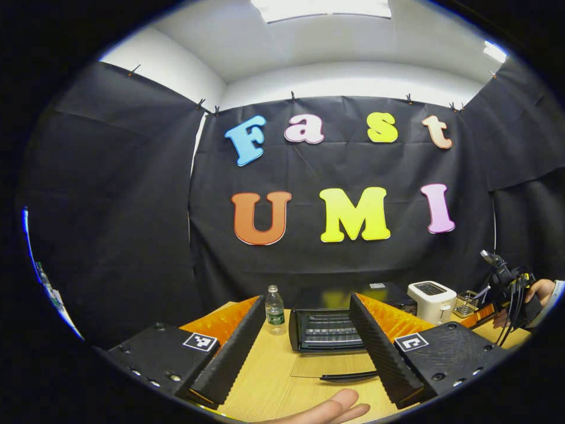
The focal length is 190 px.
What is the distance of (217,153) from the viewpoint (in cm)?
106.4

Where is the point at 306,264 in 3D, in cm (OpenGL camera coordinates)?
(11.1, -28.1, -85.5)

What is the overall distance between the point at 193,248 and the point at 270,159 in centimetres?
70.8

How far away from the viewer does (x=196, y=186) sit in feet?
3.409

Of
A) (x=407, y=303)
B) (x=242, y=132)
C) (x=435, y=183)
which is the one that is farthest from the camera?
(x=242, y=132)

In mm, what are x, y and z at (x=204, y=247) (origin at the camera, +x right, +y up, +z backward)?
(-446, -222, -984)

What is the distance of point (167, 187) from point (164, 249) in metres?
0.360

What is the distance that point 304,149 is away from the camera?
95.4cm

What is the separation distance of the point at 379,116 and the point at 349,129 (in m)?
0.227

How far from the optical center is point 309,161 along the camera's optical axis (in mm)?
939

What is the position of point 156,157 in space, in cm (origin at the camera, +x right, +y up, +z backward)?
(-68.5, 32.5, -79.7)

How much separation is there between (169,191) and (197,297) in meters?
0.680

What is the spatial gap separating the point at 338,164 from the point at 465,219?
79.2 cm

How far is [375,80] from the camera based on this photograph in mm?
966

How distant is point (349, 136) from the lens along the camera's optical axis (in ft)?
3.001

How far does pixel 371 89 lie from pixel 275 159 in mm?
950

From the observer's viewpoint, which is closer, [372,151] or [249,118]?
[372,151]

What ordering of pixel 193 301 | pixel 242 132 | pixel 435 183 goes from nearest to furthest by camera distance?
1. pixel 435 183
2. pixel 193 301
3. pixel 242 132

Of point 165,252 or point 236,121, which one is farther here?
point 236,121

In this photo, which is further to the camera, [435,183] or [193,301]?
[193,301]

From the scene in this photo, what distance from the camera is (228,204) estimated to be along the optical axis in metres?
0.991

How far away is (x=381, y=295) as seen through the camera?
0.438 metres

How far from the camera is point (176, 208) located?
91.3 cm
